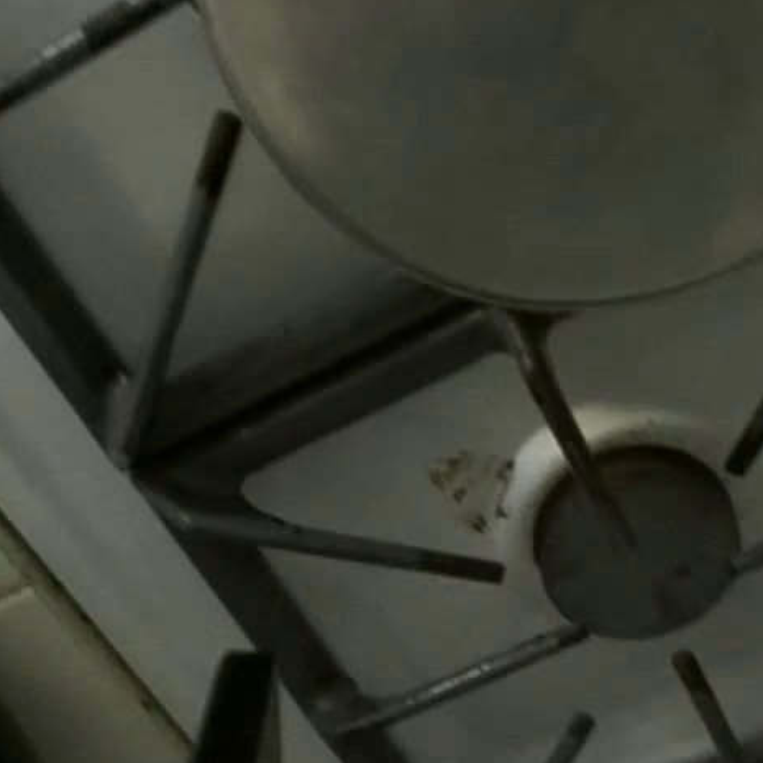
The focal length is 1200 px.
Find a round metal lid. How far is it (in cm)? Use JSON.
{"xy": [576, 125], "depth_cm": 22.9}
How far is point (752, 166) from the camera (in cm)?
23.6
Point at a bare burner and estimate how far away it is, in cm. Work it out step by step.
Location: (634, 593)
Edge pixels: (536, 558), (737, 528)
Span in the image = sqrt((737 - 536)^2 + (558 - 528)^2) = 203 px
Real span: about 6.5 cm
Distance = focal length * real span / span in the image = 1200 * 6.5 / 203 = 38.4 cm
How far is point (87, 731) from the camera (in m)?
0.44
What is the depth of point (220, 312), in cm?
36.8
